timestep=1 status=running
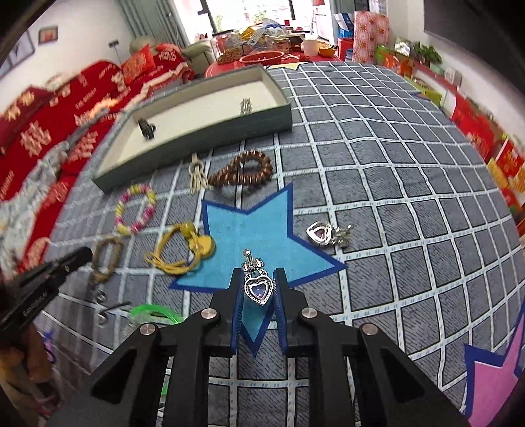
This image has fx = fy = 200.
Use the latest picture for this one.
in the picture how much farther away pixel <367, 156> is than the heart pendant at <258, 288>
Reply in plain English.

Around 2.0 inches, I think.

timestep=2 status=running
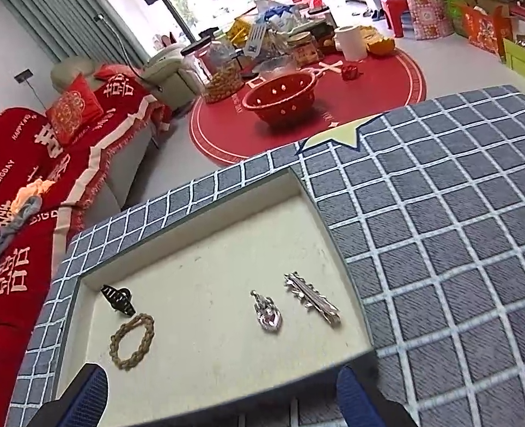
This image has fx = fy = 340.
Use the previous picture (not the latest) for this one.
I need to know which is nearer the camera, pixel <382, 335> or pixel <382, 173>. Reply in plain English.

The closer one is pixel <382, 335>.

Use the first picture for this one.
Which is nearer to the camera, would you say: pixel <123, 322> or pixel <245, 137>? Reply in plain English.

The closer one is pixel <123, 322>.

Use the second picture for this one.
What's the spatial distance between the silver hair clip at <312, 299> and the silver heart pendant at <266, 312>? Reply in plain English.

About 1.5 inches.

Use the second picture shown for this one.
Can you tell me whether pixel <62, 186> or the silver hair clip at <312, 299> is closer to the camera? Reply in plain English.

The silver hair clip at <312, 299> is closer.

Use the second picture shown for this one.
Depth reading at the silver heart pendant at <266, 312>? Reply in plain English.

10.0 inches from the camera.

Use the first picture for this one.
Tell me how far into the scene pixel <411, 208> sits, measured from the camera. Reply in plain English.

Somewhere near 5.6 inches.

